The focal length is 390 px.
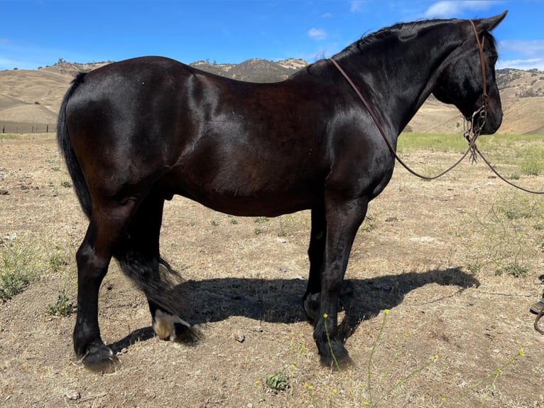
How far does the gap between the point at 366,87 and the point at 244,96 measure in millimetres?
1120

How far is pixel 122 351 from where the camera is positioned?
3.36 meters

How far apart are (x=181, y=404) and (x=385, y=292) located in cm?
283

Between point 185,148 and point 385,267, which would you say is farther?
point 385,267

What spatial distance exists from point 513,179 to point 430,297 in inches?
361

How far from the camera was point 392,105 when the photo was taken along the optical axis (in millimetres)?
3461

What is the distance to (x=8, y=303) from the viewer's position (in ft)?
13.0

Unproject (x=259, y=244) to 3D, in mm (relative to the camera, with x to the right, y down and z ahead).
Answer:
(-199, 654, 6168)

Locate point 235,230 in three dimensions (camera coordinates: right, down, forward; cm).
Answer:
(-65, 47, 684)

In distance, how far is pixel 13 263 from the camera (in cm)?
452

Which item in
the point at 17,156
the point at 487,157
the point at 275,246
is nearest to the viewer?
the point at 275,246

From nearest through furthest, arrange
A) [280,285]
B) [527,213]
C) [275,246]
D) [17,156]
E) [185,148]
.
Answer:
[185,148] → [280,285] → [275,246] → [527,213] → [17,156]

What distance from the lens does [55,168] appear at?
497 inches

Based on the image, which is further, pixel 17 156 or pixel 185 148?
pixel 17 156

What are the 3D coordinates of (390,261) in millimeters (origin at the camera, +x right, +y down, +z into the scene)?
(1732, 837, 5645)

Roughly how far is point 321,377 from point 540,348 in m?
2.10

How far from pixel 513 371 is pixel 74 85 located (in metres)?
4.19

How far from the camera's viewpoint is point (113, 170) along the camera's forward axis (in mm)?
2812

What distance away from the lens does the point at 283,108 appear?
9.91 feet

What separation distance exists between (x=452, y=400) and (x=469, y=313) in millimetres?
1526

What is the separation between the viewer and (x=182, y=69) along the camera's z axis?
304cm

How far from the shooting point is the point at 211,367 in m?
3.15
